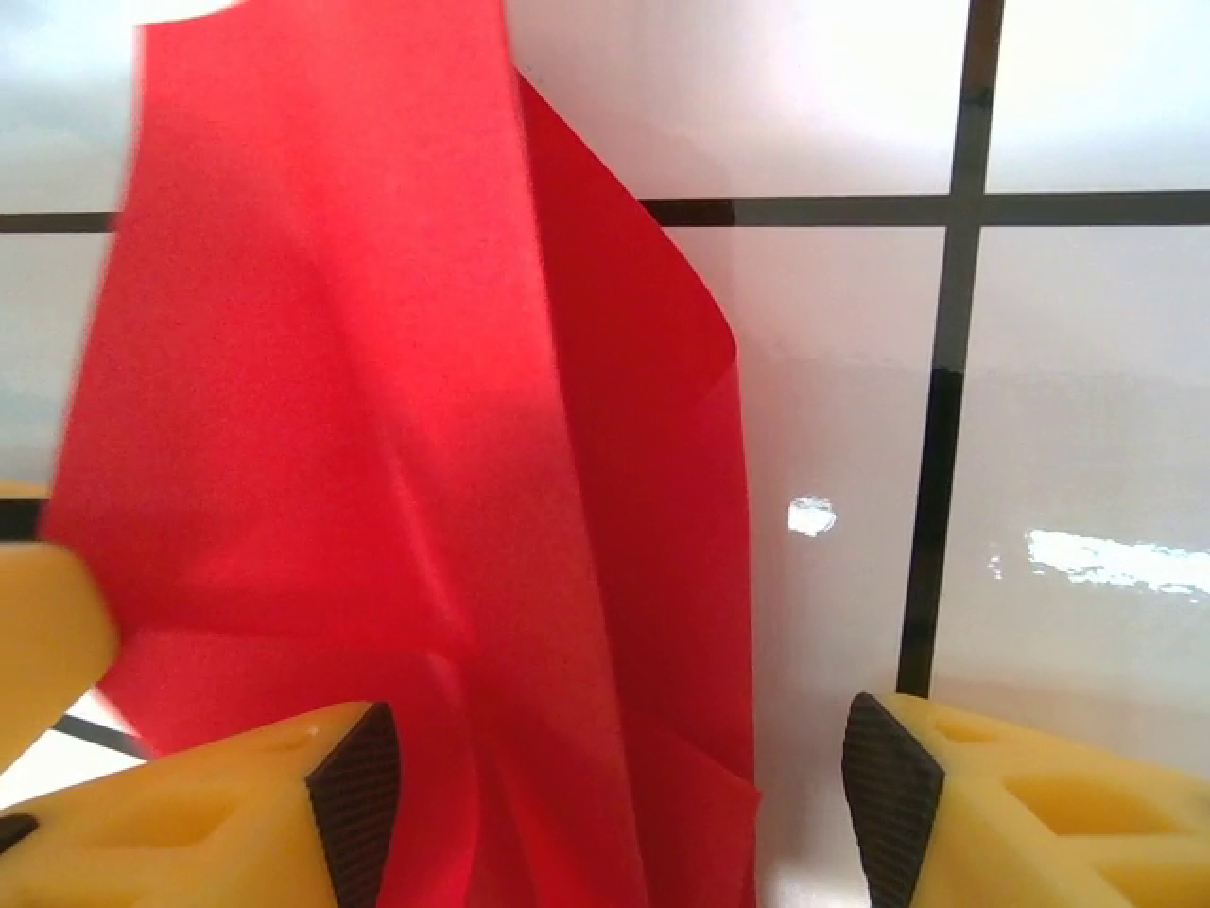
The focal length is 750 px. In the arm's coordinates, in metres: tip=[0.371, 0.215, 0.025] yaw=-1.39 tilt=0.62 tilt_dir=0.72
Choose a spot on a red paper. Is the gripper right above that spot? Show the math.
Red paper: pixel (401, 445)
Going straight down, the gripper lands at: (624, 734)
Error right in the image ≈ -0.032 m
Error up in the image ≈ 0.038 m
Image right, in the arm's axes = (cos(yaw), sin(yaw)) = (cos(-1.39), sin(-1.39)) = (0.180, -0.984)
Image up, in the arm's axes = (-sin(yaw), cos(yaw)) = (0.984, 0.180)
Move = error right × image right + error up × image up = -0.032 × (0.180, -0.984) + 0.038 × (0.984, 0.180) = (0.032, 0.038) m
Target = tip + move = (0.371, 0.215) + (0.032, 0.038) = (0.403, 0.253) m
Length of the move = √(0.032² + 0.038²) = 0.050 m
Lined up (within 0.02 m)? 0.050 ≥ 0.02, so no
